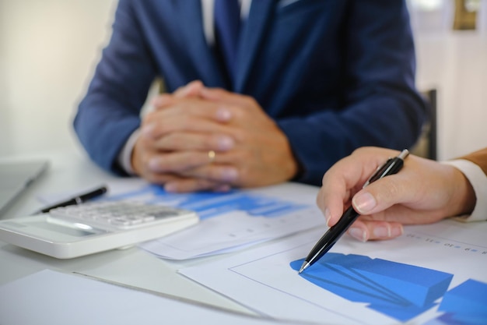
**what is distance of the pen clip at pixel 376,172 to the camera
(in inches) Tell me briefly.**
The depth is 23 inches.

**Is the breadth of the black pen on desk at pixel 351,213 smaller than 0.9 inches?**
Yes.

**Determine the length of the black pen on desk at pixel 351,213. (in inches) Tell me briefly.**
I'd put the black pen on desk at pixel 351,213 at 5 inches.

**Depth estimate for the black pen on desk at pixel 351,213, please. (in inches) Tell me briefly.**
Somewhere near 22 inches.

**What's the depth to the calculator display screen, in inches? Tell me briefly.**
24 inches or so.

